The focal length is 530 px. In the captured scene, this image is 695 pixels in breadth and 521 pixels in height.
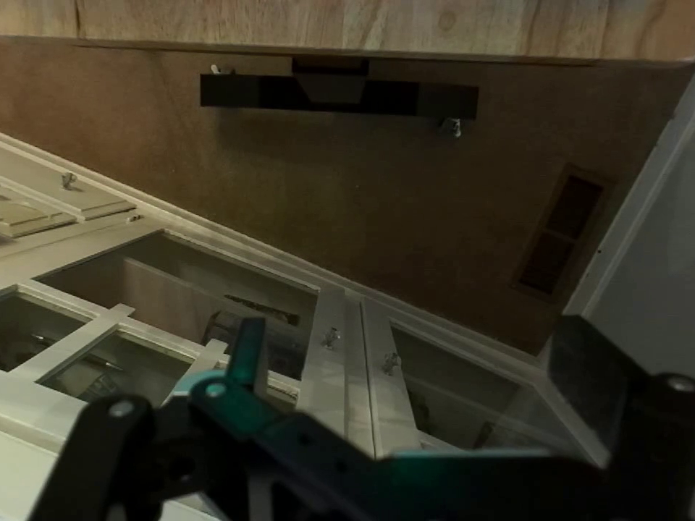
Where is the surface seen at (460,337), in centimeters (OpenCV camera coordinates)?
(28.8, 20.0, 139.4)

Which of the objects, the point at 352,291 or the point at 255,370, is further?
the point at 352,291

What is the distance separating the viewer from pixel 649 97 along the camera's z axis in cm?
133.8

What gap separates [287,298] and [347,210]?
29.9 centimetres

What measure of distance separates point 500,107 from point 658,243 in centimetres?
48.0

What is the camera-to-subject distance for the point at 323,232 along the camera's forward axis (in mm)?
1384

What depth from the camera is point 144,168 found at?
4.394 ft

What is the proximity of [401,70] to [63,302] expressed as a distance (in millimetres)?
970

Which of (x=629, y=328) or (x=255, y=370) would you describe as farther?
(x=629, y=328)

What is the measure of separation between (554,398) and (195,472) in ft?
4.129

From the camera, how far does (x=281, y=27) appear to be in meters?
0.440

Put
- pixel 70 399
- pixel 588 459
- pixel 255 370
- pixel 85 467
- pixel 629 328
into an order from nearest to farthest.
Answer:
1. pixel 85 467
2. pixel 255 370
3. pixel 70 399
4. pixel 588 459
5. pixel 629 328

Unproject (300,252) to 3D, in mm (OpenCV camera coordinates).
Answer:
(-127, -22, 1396)

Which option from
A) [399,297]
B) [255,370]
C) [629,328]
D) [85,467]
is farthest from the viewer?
[399,297]

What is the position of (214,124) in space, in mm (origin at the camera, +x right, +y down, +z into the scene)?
(-334, -340, 1314)

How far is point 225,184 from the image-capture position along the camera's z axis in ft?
4.431

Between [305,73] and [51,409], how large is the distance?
1.794 feet

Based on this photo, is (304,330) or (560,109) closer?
(304,330)

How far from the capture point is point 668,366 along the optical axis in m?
1.082

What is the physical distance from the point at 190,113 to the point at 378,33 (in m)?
0.977

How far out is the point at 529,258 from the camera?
141.8 centimetres

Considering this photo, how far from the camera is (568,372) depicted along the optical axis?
15.2 centimetres

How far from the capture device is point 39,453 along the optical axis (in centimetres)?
36.3
